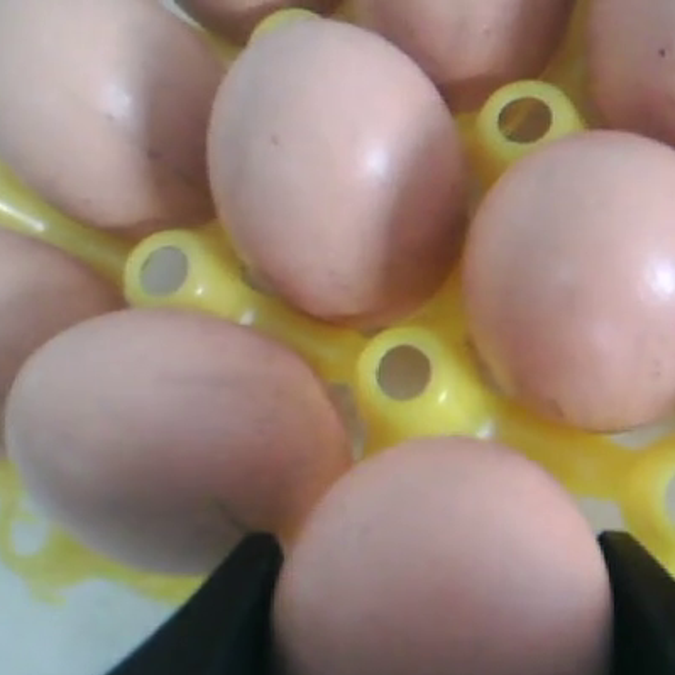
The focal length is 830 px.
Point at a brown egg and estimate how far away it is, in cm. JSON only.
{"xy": [442, 609], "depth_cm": 8.7}
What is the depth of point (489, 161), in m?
0.152
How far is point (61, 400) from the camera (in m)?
0.128
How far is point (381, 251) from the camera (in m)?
0.138
